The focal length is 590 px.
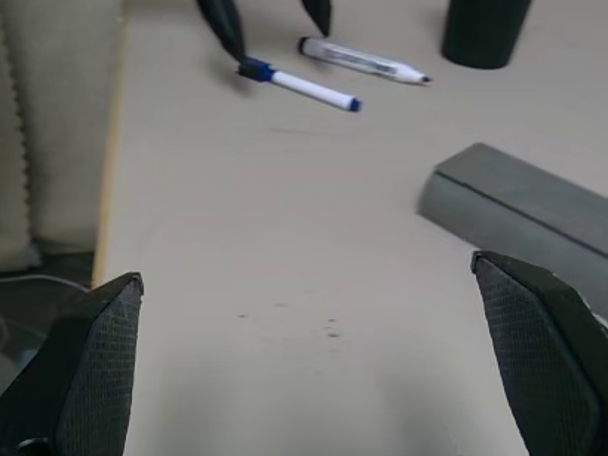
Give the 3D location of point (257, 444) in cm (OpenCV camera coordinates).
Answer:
(-1.6, 7.6, 20.0)

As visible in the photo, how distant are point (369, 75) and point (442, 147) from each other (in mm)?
121

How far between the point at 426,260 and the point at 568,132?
19.9 cm

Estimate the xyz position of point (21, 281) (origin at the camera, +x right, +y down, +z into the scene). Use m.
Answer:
(-0.645, 0.122, 1.284)

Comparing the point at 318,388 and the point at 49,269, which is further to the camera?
the point at 49,269

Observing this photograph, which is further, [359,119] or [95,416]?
[359,119]

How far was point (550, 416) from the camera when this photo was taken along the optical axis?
96 millimetres

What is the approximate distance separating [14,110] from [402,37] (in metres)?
0.901

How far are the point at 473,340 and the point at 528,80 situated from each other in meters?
0.320

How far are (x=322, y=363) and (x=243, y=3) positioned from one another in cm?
47.2

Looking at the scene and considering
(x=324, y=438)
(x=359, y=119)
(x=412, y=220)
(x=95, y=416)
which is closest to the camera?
(x=95, y=416)

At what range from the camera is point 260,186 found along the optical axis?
33.3 centimetres

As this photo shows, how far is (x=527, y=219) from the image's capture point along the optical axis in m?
0.281

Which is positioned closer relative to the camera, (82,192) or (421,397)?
(421,397)

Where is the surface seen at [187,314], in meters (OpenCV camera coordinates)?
(-0.050, 0.037, 0.248)

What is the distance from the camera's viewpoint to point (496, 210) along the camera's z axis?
0.289 meters

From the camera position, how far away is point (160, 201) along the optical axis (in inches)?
12.24

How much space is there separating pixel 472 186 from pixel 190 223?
0.143 m

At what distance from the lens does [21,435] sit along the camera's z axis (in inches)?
2.98

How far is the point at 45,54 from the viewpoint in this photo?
45.14 inches

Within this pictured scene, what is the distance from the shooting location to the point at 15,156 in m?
1.202

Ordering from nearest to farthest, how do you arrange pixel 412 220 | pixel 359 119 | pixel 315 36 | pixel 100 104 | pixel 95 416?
pixel 95 416 → pixel 412 220 → pixel 359 119 → pixel 315 36 → pixel 100 104

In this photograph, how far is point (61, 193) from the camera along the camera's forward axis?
1.317m
